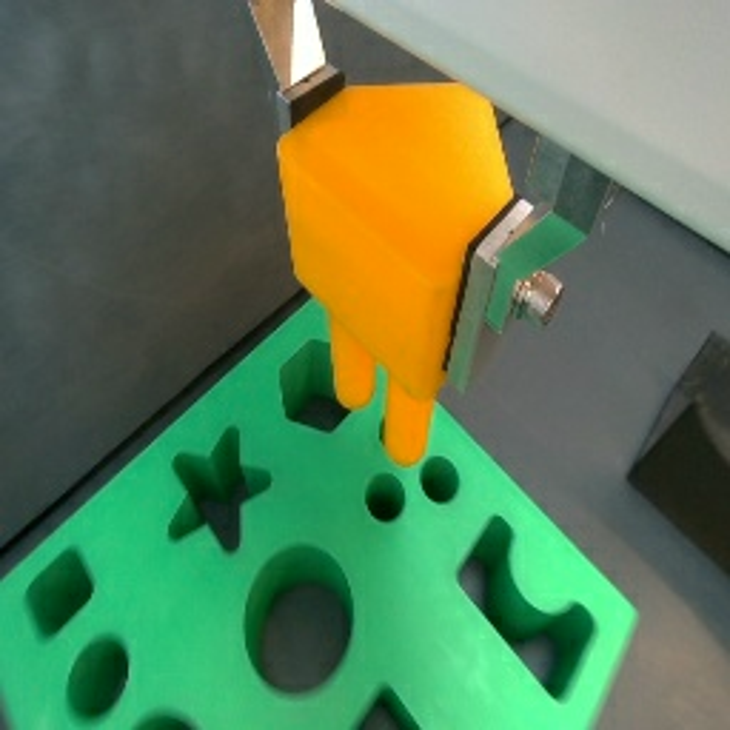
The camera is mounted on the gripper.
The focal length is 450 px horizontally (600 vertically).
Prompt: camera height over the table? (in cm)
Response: The lens's height over the table is 27.6 centimetres.

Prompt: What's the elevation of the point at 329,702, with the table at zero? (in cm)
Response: The point at 329,702 is 4.8 centimetres above the table.

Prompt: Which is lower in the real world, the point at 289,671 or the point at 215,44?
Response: The one that's lower is the point at 289,671.

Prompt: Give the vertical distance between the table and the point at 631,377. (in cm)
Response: Relative to the table, the height of the point at 631,377 is 0.0 centimetres.

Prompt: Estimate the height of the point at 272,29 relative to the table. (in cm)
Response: The point at 272,29 is 21.6 centimetres above the table.

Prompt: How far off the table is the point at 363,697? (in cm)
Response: Measured up from the table, the point at 363,697 is at 4.9 centimetres.

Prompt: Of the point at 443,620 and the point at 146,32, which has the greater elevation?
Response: Of the point at 443,620 and the point at 146,32, the point at 146,32 is higher.

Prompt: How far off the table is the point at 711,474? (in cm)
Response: Measured up from the table, the point at 711,474 is at 4.7 centimetres.

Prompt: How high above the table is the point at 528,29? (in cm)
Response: Relative to the table, the height of the point at 528,29 is 24.6 centimetres.

